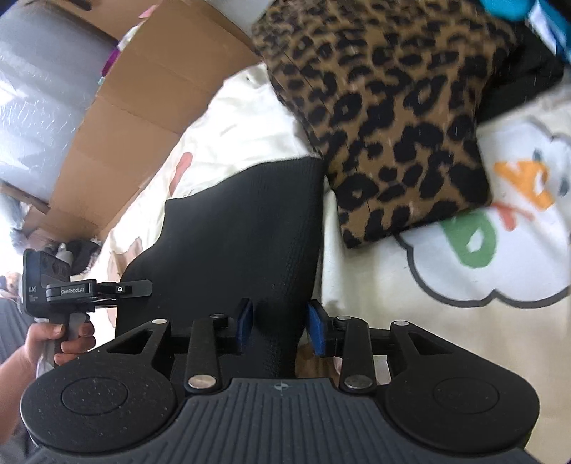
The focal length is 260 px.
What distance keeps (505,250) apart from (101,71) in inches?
32.05

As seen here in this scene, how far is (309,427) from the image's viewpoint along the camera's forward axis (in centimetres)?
4.1

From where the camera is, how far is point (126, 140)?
0.467m

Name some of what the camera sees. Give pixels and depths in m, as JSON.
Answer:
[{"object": "folded leopard-print garment", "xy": [393, 117], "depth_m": 0.146}]

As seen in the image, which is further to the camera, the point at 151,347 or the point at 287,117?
the point at 287,117

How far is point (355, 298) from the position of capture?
0.154 metres

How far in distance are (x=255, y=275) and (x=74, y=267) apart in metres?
0.822

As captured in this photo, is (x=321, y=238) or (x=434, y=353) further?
(x=321, y=238)

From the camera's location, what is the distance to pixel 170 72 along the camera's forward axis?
0.344 m

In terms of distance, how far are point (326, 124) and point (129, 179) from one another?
0.584 metres

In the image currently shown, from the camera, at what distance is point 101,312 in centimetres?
46.7

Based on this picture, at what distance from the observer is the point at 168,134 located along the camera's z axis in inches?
18.83

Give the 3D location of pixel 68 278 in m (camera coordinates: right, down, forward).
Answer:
(-0.317, 0.055, 0.297)

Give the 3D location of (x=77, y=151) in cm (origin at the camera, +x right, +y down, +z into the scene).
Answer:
(-49.1, -21.5, 46.9)

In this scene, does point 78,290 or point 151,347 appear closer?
point 151,347

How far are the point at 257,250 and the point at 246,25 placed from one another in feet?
1.211

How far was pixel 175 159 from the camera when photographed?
443 mm

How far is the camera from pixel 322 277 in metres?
0.150
